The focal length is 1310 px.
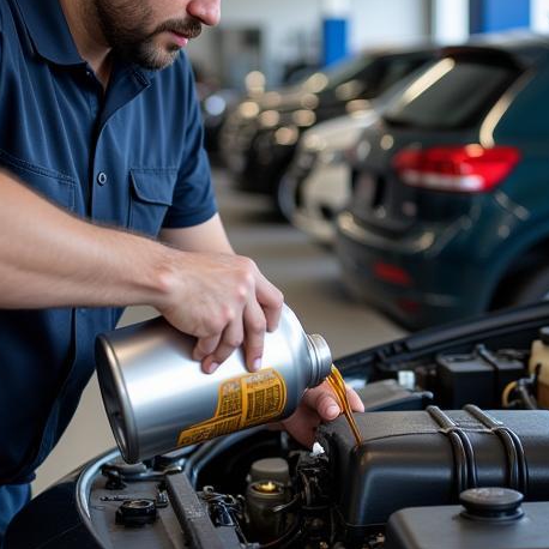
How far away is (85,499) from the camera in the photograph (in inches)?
75.3

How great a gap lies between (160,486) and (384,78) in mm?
8758

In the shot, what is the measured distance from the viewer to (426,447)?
72.3 inches

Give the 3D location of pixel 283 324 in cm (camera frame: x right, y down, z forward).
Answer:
(1, 7, 173)

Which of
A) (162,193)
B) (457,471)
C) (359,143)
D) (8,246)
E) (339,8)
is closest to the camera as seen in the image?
(8,246)

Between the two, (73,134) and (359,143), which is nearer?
(73,134)

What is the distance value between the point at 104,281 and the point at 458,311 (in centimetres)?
346

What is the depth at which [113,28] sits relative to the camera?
187 cm

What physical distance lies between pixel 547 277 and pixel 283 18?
65.5 feet

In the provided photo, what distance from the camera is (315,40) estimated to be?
79.0ft

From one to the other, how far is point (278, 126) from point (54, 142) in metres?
9.15

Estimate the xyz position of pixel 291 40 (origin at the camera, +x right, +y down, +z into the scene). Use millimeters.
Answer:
(324, -4346, 24145)

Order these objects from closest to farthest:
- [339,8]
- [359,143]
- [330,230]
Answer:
[359,143], [330,230], [339,8]

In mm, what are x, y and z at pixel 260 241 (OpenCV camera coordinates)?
(-106, -261, 10333)

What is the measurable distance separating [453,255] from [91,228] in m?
3.46

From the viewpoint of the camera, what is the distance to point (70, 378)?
1.95 metres

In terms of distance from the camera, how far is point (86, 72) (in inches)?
76.5

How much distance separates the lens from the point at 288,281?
831cm

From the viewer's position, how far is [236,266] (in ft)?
5.38

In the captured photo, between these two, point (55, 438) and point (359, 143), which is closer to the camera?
point (55, 438)

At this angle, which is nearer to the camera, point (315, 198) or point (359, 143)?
point (359, 143)

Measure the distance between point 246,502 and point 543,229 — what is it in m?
3.02

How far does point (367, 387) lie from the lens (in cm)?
234
